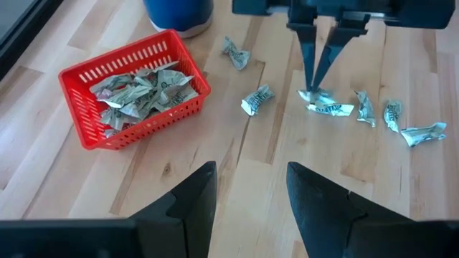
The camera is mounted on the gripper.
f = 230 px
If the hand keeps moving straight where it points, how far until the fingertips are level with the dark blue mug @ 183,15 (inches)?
10.5 in.
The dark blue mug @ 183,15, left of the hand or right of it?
Left.
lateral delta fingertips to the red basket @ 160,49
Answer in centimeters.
Left: 10.9 cm.
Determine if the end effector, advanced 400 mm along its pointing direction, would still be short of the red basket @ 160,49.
Nope.
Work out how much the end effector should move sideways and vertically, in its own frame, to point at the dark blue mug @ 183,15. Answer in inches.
Left: 3.1 in, up: 3.9 in.
